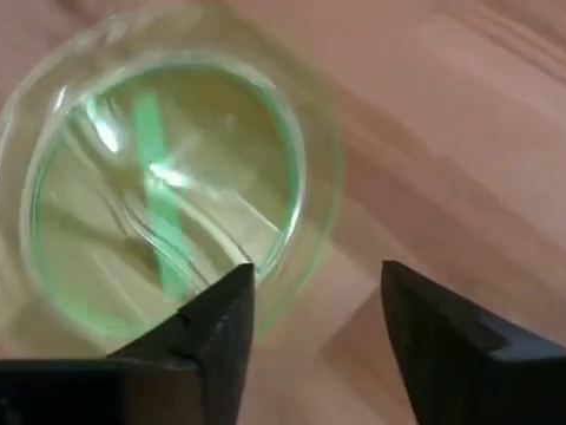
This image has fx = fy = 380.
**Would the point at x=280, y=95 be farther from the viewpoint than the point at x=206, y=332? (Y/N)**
Y

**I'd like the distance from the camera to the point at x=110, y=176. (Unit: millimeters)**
170 mm

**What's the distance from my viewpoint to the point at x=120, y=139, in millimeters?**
174 mm

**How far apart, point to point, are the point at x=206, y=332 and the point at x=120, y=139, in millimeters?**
134 mm

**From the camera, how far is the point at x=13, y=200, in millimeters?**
177 mm

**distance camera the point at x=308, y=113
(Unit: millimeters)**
159 mm

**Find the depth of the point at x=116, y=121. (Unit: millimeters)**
178 mm

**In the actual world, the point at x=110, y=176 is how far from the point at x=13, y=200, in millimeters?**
49 mm

